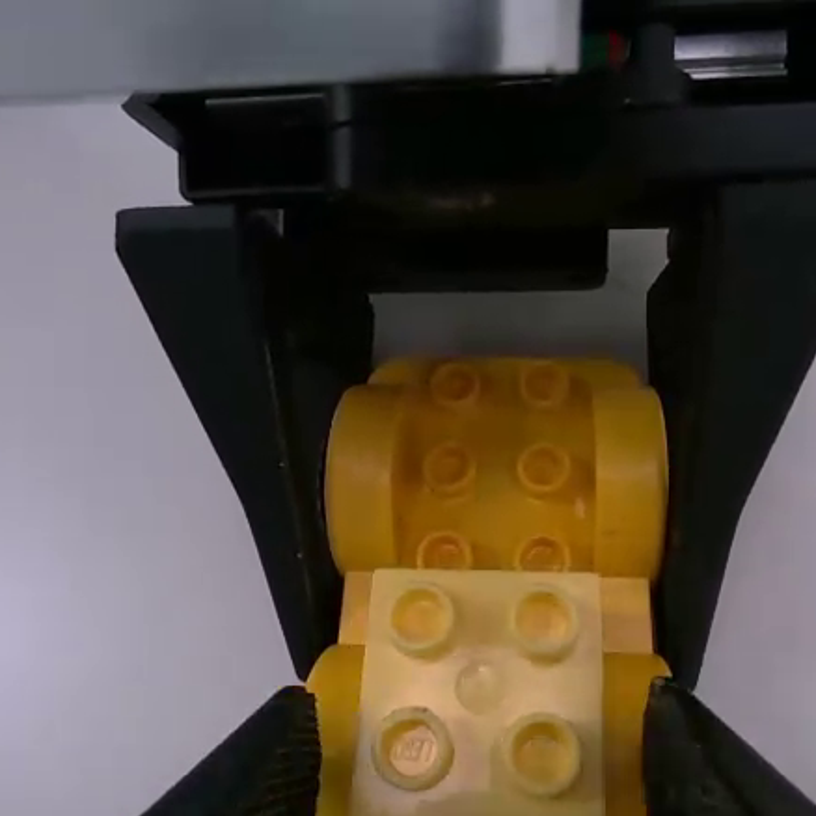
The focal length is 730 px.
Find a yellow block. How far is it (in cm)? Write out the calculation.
Location: (464, 464)
Edges: (327, 462), (666, 471)
Span in pixels = √((666 - 327)² + (471 - 462)²) = 339 px
Physical span ≈ 4.8 cm
Distance = focal length × physical span / span in pixels = 730 × 4.8 / 339 = 10.3 cm
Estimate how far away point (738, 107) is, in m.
0.09
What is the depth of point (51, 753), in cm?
13.7
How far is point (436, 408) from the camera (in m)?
0.11
